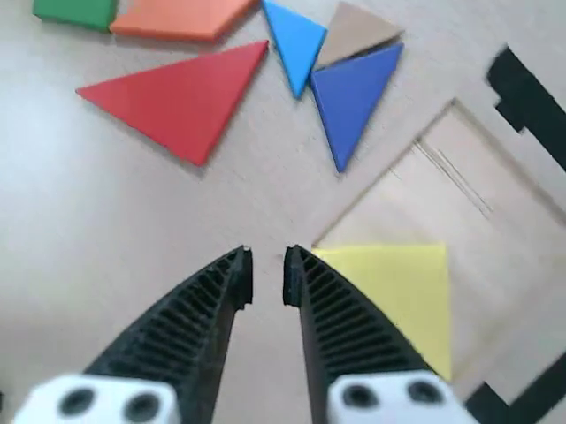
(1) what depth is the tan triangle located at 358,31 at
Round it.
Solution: 20 cm
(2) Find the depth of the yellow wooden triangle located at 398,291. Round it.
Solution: 20 cm
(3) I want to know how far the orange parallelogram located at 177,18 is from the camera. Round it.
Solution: 19 cm
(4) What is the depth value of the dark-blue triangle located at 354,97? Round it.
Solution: 20 cm
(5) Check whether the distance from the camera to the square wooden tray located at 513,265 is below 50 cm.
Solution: yes
